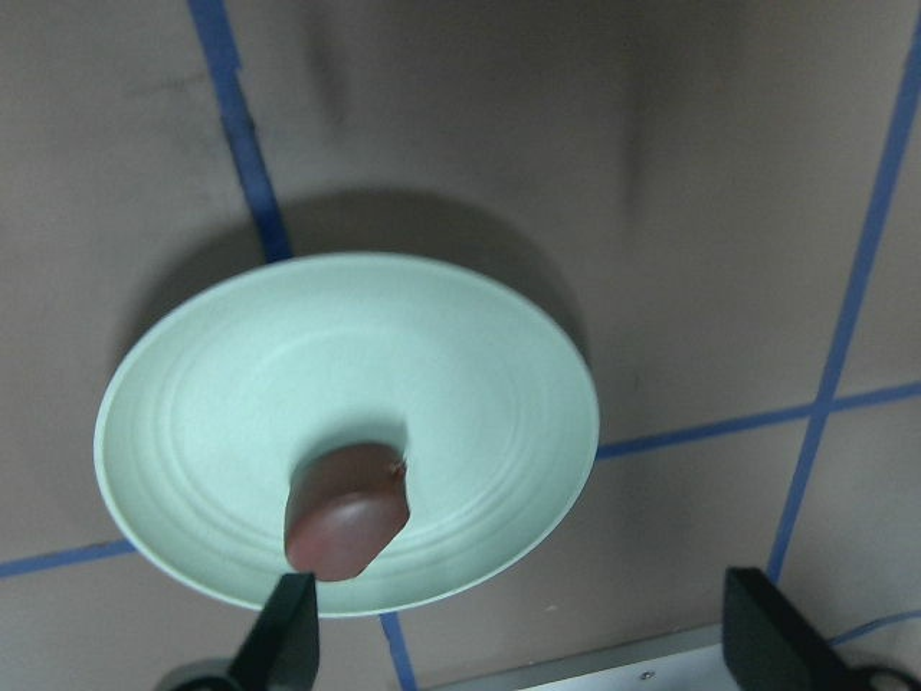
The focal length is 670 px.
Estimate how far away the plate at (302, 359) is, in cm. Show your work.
True size: about 19.1 cm
Edge pixels: (95, 434), (596, 434)
Size in the image = 596 - 95 = 501 px
Distance = focal length * true size / size in the image = 670 * 19.1 / 501 = 25.5 cm
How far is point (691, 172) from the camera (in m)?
0.248
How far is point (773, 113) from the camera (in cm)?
24.0
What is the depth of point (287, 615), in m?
0.126
